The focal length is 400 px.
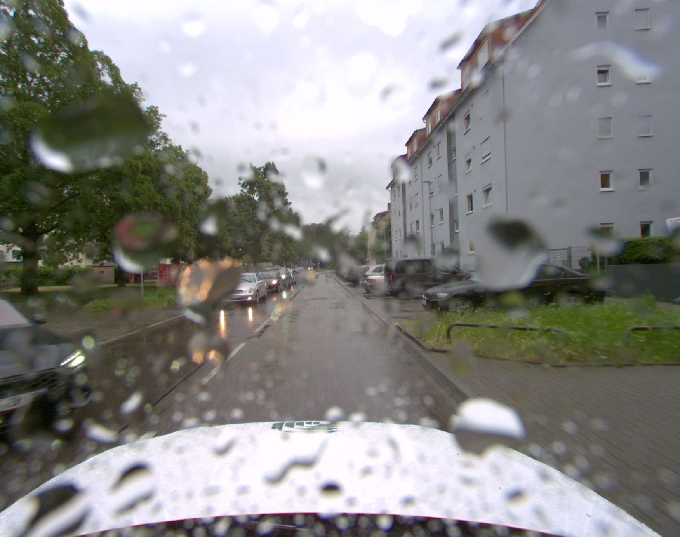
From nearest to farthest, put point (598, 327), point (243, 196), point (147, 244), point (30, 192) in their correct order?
1. point (598, 327)
2. point (30, 192)
3. point (147, 244)
4. point (243, 196)

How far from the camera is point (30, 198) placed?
12.6 metres

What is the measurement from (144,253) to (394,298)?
10700mm

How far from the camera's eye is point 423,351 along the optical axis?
22.9 ft

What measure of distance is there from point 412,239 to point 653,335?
129ft

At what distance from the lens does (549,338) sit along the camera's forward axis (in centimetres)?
630

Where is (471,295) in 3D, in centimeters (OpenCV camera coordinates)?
(340, 72, 1103)

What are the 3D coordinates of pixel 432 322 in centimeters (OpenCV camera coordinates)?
(184, 109, 841)

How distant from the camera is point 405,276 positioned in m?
17.0

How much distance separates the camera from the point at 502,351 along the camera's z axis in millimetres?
6431

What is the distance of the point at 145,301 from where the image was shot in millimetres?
15764

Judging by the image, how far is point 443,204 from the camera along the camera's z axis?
33933 millimetres

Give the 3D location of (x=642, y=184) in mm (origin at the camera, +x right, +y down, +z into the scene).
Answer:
(15611, -4338, 22704)

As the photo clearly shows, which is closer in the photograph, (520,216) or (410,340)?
(410,340)

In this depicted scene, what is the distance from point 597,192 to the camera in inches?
888

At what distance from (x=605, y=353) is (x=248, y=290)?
13.2 meters

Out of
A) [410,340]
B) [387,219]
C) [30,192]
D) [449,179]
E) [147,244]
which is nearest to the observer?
[410,340]

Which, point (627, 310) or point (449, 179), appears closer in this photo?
point (627, 310)

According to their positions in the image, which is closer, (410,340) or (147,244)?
(410,340)

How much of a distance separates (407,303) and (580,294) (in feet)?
17.4

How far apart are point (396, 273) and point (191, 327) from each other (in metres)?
9.04

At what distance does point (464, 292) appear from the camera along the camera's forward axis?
433 inches

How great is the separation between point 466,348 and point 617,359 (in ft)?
6.35
